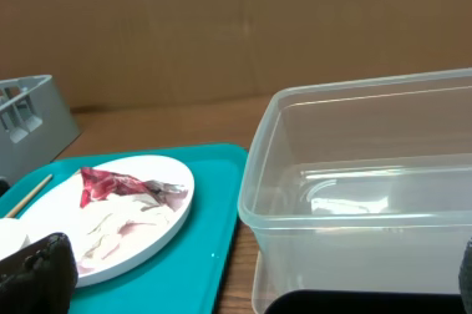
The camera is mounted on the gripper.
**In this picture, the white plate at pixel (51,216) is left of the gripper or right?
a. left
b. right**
a

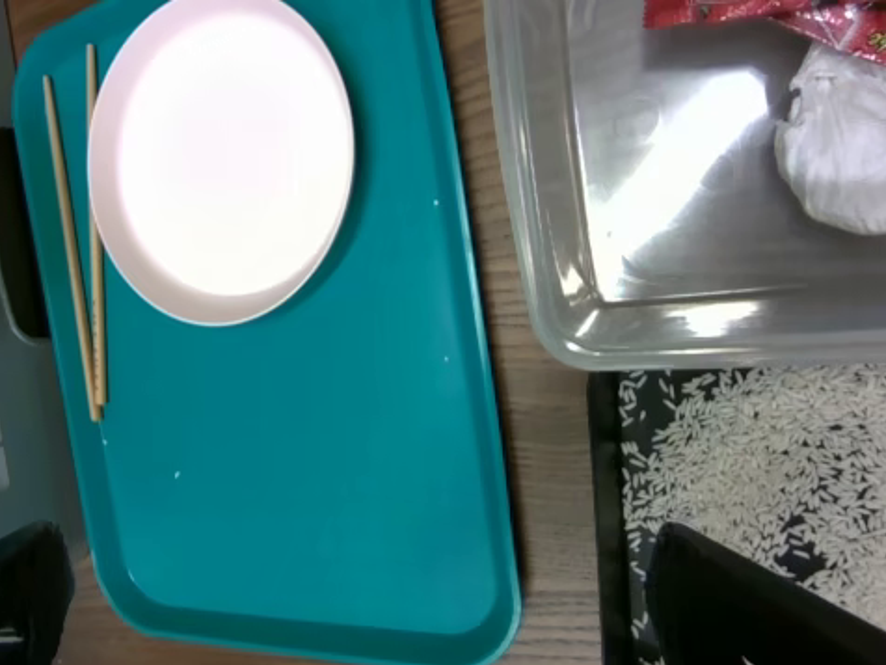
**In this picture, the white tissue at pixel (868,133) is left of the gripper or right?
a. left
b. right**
b

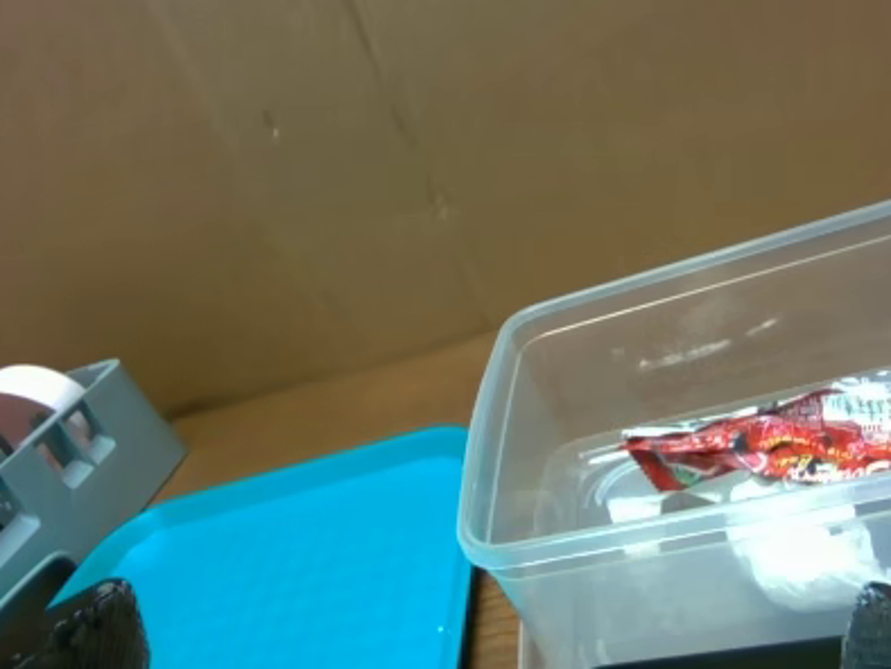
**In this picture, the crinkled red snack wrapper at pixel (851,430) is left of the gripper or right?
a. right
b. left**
a

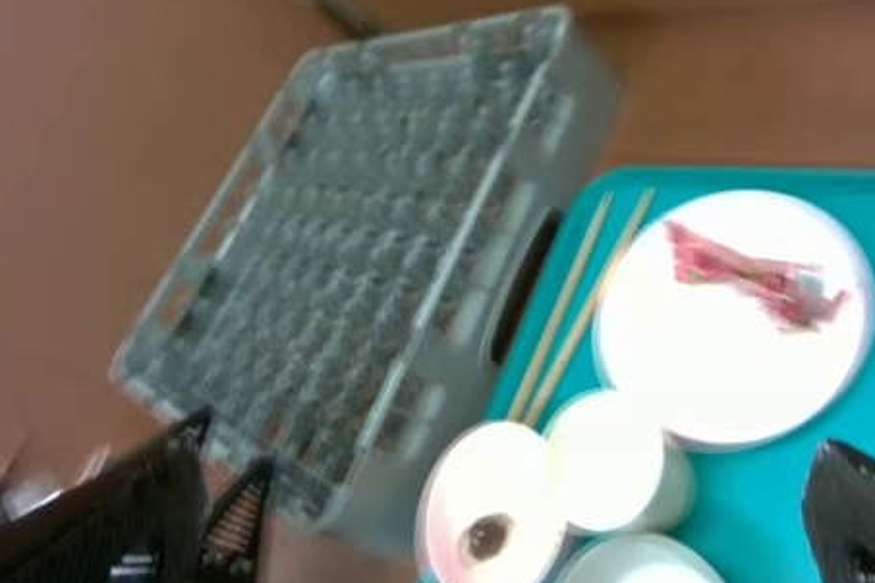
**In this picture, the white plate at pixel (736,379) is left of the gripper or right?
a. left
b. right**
b

